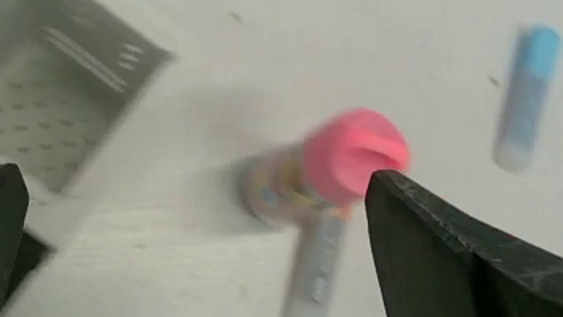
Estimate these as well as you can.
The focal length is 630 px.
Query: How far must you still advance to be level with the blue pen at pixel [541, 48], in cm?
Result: Around 25.8 centimetres.
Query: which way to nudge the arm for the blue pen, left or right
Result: Right.
